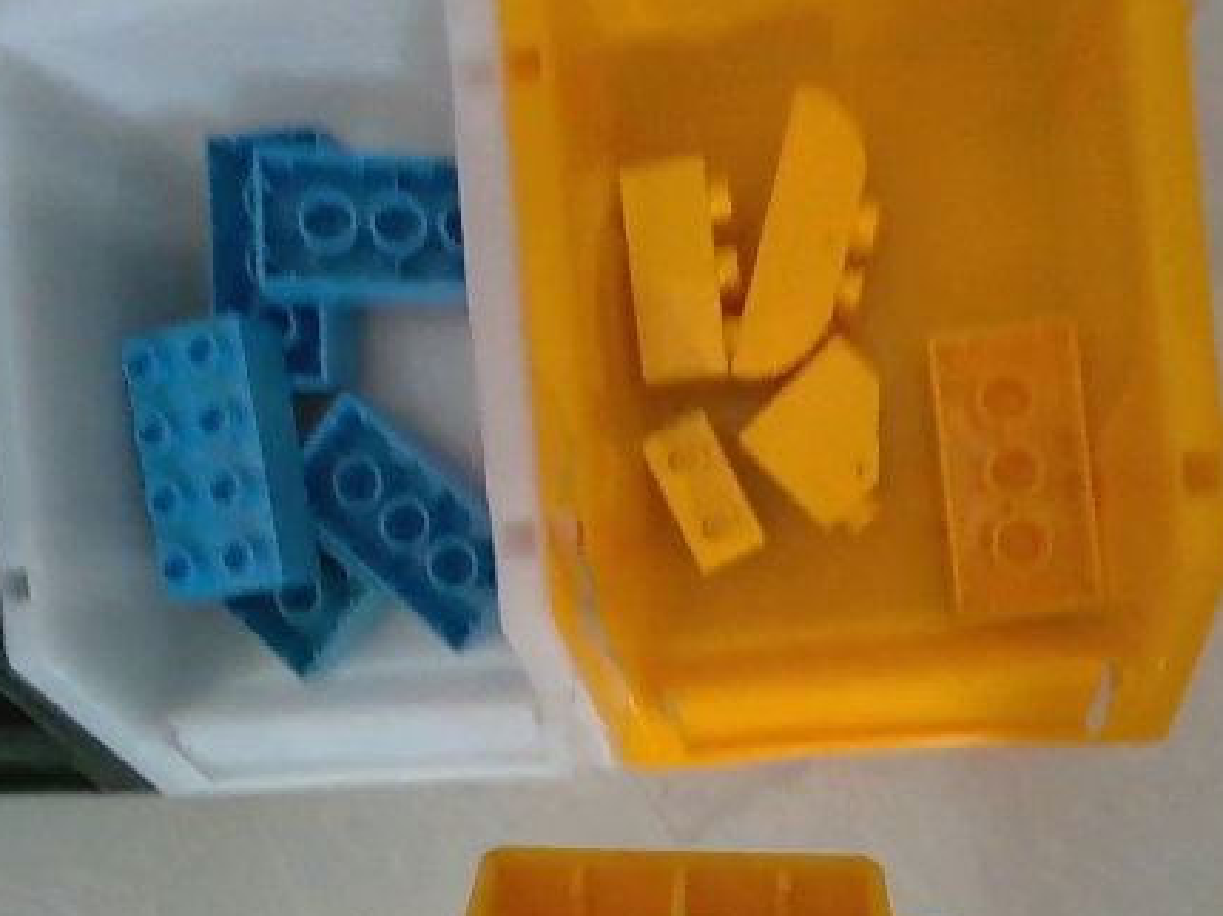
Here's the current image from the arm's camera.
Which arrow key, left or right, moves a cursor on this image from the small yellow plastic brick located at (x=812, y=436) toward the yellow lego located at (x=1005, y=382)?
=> Right.
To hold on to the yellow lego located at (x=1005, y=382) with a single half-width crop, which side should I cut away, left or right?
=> Left.
